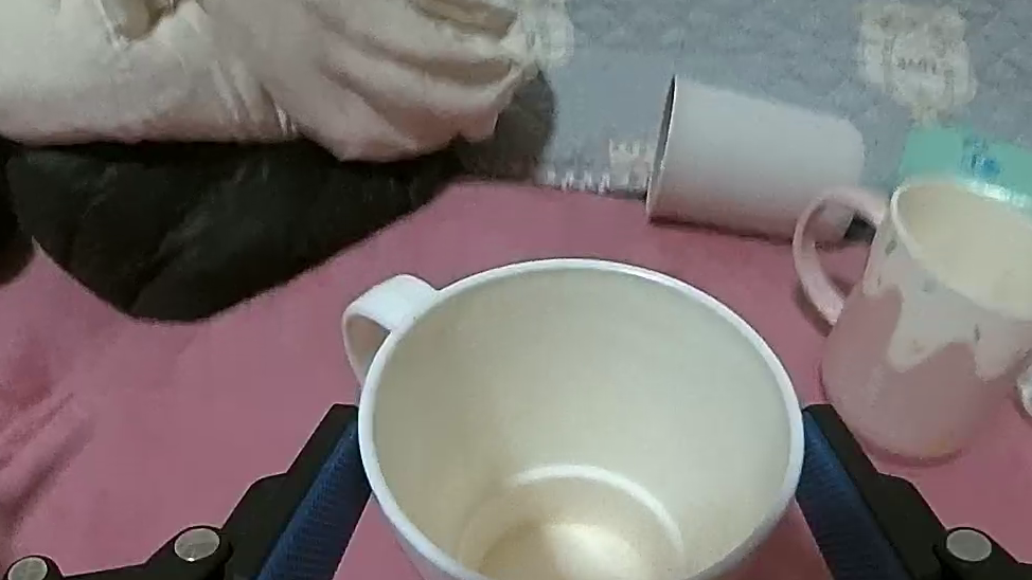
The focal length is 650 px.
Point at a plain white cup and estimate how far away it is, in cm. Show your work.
Location: (739, 161)
Edge pixels: (745, 231), (771, 101)
Size in pixels = √((771 - 745)² + (231 - 101)²) = 133 px
Real size ≈ 7.2 cm
Depth = focal length × real size / size in pixels = 650 × 7.2 / 133 = 35.2 cm
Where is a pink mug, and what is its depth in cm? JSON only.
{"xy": [974, 305], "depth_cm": 18.5}
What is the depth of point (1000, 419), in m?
0.26
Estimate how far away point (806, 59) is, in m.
0.42
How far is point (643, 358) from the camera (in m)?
0.14
